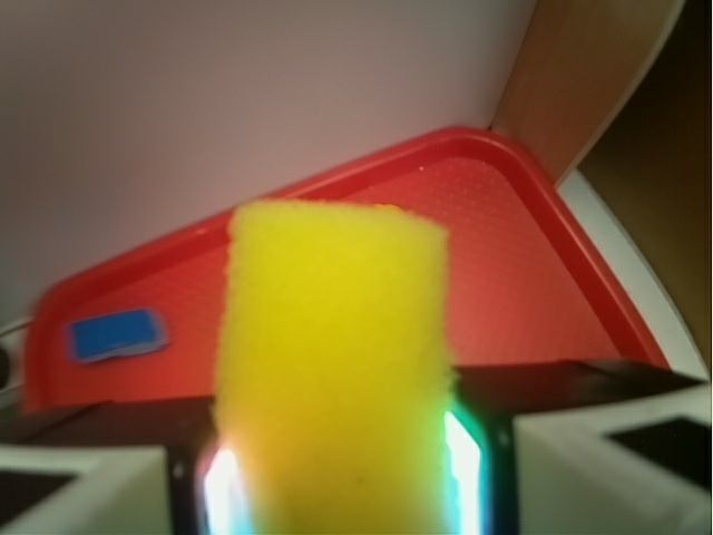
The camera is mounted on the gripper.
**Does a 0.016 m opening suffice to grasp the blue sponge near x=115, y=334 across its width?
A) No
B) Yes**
A

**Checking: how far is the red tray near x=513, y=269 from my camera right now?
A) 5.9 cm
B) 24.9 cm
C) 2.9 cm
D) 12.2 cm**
B

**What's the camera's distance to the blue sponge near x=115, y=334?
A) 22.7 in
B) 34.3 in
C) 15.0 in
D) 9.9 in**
D

